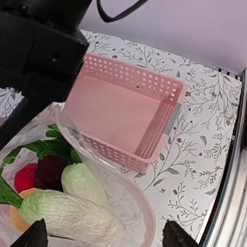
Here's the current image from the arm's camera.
Distance from the end of the fingers to the long pale toy cabbage near <71, 216>, please.
=> around 117 mm
